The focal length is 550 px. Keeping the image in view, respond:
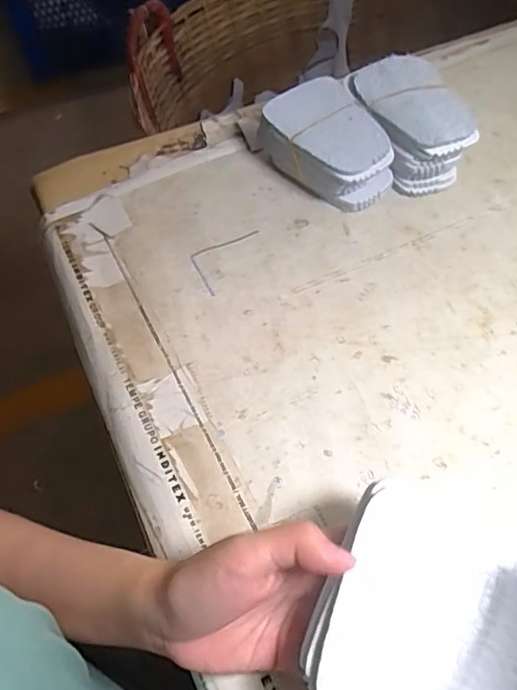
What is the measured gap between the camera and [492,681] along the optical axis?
21.1 cm

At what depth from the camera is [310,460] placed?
33.7 cm

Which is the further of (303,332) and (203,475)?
(303,332)

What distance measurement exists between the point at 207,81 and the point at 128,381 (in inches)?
43.49

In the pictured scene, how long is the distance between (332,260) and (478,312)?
11.3 cm

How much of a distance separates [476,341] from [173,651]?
0.880 feet

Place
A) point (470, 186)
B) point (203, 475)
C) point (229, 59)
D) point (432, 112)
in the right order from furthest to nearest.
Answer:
1. point (229, 59)
2. point (470, 186)
3. point (432, 112)
4. point (203, 475)

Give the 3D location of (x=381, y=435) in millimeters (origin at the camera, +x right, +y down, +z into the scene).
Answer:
(77, 57, 343)

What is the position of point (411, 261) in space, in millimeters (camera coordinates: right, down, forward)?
(117, -63, 416)

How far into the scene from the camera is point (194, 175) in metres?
0.47

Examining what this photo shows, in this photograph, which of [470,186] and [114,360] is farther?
[470,186]

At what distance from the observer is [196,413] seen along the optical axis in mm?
358

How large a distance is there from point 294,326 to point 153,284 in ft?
0.37

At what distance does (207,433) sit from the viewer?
13.74 inches

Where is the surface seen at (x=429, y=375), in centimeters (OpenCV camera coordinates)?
(11.4, 2.0, 36.4)

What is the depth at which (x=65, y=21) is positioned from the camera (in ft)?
6.04

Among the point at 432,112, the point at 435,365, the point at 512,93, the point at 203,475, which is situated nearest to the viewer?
the point at 203,475

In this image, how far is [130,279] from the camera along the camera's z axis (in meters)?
0.42

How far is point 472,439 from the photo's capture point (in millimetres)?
339

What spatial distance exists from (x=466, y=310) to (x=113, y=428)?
0.26m

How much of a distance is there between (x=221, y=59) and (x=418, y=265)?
1060 millimetres

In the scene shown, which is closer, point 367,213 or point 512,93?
point 367,213

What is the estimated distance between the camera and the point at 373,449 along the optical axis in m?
0.34
